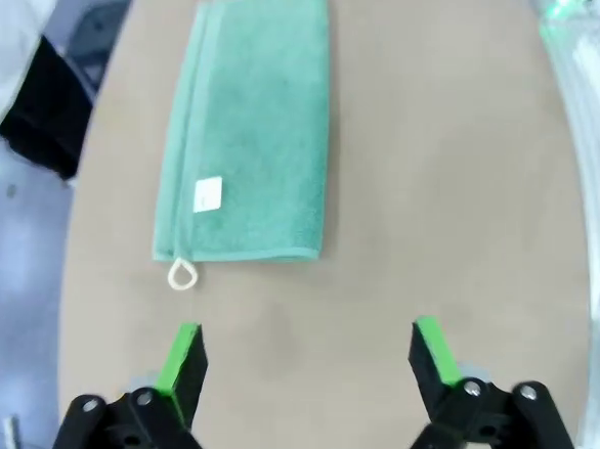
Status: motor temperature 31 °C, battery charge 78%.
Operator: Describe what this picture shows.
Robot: A folded green towel with a white loop and a small white tag lies on a tan surface, with two black gripper parts with bright green pads at the bottom of the view.
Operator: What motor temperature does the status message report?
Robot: The reported motor temperature is 31 °C.
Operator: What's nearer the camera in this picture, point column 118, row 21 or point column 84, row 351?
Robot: point column 84, row 351
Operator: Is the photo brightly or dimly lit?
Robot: The photo is brightly lit.
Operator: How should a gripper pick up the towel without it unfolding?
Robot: Grip all of its folded layers together and lift it slowly, keeping it level.
